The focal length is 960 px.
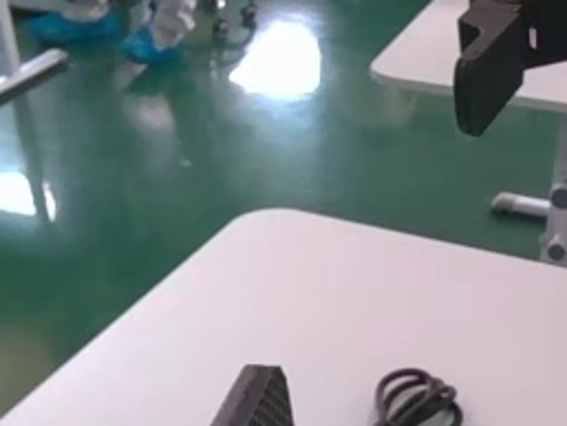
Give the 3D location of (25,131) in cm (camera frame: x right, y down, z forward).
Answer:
(-69.6, -21.6, 301.3)

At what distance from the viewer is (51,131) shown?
301.4 cm

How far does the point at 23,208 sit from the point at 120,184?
0.805ft

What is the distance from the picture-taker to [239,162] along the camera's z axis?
9.299 feet

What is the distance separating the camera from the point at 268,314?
0.86 meters

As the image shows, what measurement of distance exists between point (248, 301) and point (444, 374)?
201 millimetres

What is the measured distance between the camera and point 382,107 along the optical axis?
10.435ft

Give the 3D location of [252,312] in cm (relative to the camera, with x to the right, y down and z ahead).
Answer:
(-2.4, 8.7, 85.9)

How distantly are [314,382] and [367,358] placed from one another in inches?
2.11

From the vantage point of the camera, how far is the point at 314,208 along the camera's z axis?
101.41 inches

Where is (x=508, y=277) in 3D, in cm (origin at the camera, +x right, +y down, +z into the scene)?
(21.0, 5.9, 89.1)

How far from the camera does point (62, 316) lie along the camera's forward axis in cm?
218.2

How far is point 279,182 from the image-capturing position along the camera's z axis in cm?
272.0

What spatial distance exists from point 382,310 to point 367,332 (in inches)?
1.52

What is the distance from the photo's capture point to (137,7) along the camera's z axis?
386.2cm

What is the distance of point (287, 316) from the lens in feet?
2.79

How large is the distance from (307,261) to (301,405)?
0.22 metres

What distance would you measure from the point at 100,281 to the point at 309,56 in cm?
156.8
